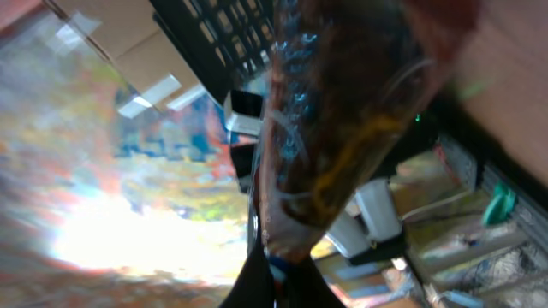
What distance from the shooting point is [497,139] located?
0.977 feet

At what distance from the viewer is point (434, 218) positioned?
149.9 cm

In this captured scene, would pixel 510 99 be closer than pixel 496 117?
Yes

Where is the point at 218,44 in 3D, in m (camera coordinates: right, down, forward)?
(-0.071, -0.147, 0.376)

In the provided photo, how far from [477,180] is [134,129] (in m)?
1.018

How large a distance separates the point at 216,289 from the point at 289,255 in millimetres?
2369

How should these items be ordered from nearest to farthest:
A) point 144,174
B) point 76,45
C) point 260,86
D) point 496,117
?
point 496,117 < point 260,86 < point 76,45 < point 144,174

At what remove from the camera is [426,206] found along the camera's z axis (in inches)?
56.47

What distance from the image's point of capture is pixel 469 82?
0.297m

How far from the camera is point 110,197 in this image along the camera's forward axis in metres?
1.207

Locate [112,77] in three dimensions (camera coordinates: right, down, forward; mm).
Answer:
(-497, -236, 862)

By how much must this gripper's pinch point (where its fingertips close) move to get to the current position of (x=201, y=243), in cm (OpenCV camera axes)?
(-41.4, 50.3, 155.2)

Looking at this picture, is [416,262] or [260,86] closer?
[260,86]

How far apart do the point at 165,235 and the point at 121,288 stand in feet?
2.175

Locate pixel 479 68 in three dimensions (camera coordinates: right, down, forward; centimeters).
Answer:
(20.4, -8.4, 27.1)

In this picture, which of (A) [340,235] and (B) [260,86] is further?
(A) [340,235]

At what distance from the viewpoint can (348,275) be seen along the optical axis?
1.957 meters

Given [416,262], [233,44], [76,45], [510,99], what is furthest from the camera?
[416,262]

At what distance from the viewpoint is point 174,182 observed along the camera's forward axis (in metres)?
1.247

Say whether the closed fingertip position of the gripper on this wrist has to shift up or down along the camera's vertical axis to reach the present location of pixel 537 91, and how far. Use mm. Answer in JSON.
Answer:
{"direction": "up", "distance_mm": 84}

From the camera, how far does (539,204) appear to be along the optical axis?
0.875ft

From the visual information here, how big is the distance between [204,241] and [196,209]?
13.05 inches

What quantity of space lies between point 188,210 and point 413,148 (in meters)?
1.232

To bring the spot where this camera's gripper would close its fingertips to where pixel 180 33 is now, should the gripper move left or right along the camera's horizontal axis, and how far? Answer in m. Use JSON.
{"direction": "left", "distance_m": 0.116}

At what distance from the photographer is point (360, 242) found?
519 millimetres

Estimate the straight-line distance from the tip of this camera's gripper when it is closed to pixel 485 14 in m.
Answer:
0.272

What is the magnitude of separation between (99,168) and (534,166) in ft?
4.082
